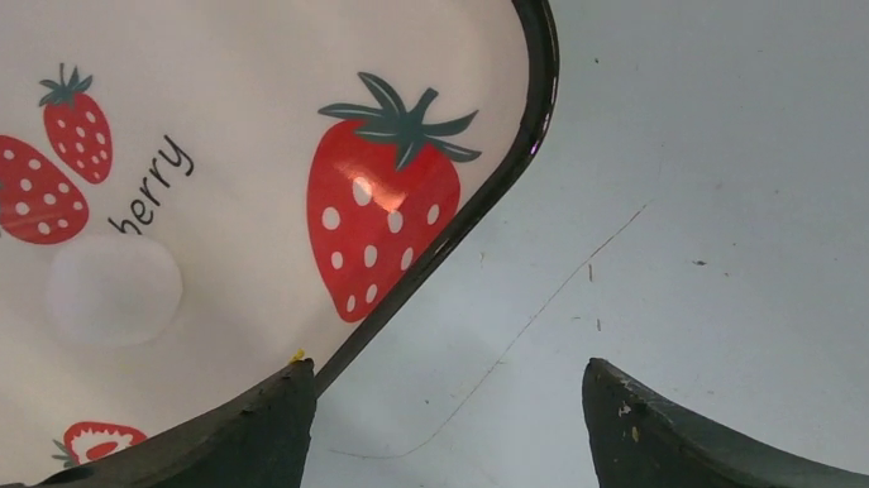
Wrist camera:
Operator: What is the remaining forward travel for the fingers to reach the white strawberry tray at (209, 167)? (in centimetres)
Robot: 9.1 cm ahead.
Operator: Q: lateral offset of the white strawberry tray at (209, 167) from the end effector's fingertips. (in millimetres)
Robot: That's 91 mm left.
